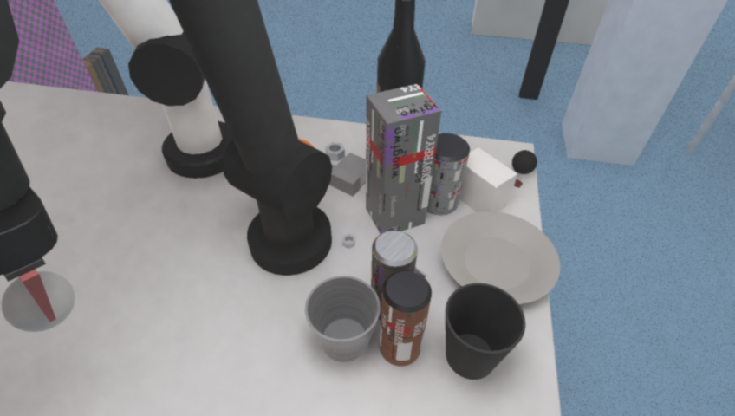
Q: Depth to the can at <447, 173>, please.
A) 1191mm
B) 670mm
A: B)
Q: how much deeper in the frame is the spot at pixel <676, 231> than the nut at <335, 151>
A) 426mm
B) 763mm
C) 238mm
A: B)
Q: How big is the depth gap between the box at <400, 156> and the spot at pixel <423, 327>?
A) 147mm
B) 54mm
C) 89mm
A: C)
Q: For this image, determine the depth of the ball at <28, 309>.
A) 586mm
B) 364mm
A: B)
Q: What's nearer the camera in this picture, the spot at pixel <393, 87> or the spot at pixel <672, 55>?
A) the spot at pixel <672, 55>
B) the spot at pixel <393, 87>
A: B)
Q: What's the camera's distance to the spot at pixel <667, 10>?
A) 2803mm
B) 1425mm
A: B)
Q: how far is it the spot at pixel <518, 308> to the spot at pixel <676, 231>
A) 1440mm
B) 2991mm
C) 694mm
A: A)
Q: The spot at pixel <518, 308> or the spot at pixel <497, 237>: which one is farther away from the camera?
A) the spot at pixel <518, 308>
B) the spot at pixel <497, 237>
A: B)
